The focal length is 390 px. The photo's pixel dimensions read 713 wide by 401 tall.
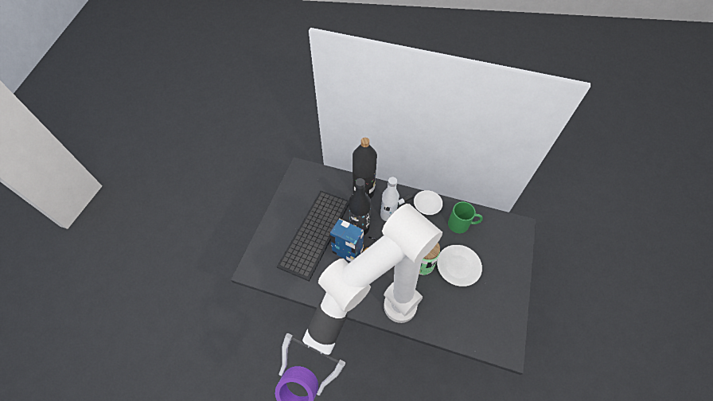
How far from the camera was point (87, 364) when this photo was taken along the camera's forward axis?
1.80m

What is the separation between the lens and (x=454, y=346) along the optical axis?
4.153 ft

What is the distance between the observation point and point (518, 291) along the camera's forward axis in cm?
136.4

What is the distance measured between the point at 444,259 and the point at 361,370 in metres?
0.73

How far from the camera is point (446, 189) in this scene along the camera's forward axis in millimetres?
2067

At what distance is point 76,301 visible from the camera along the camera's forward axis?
195.6 centimetres

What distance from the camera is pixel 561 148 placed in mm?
2487

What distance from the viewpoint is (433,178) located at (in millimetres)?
2023

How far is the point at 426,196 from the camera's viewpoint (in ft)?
5.13

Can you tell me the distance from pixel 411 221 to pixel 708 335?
200.7cm

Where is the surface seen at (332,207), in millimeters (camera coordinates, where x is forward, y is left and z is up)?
(1527, 95, -26)

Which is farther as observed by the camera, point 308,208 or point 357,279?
point 308,208

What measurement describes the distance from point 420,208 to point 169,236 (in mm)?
1428

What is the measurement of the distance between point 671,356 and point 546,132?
4.095ft

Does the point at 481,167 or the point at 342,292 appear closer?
the point at 342,292

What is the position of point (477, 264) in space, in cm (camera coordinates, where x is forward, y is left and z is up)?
(140.3, -43.2, -23.0)

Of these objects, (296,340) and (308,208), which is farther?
(308,208)
